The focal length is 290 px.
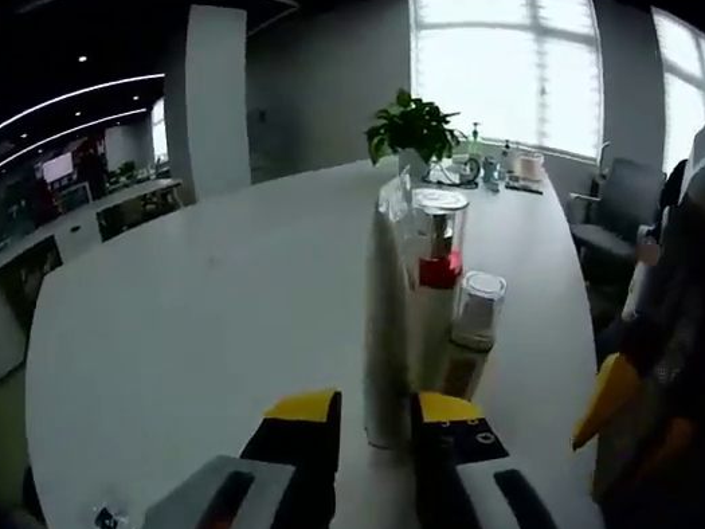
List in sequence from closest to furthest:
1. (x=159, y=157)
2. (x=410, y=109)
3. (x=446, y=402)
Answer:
(x=446, y=402) < (x=410, y=109) < (x=159, y=157)

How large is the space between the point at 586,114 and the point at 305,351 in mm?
2601

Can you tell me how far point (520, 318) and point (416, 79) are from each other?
2.532 m

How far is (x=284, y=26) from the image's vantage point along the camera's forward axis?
240.8 centimetres

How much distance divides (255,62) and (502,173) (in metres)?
3.334

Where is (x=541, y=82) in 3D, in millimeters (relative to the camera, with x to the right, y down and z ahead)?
(1515, -1490, 1563)

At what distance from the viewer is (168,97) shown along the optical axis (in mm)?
2057

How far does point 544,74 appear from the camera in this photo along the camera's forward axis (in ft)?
4.958

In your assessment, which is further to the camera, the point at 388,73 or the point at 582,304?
the point at 388,73

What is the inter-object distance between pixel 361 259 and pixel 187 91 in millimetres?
2572

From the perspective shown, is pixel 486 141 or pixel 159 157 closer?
pixel 486 141

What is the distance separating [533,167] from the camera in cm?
117.3

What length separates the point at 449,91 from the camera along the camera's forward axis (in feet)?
6.660

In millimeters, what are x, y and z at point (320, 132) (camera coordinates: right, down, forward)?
(-357, -1400, 2773)

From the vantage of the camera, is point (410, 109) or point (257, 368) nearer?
point (257, 368)

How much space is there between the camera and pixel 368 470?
0.530 ft

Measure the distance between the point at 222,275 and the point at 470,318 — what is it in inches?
15.53

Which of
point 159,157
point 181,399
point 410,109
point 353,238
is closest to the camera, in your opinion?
point 181,399

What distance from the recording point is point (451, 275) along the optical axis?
0.505 ft

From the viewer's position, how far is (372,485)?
0.494ft

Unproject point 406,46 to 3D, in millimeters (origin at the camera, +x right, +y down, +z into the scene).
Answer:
(454, -1982, 1982)

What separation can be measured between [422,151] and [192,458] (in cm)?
112.7

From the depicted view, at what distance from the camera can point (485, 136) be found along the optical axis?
2.040 meters
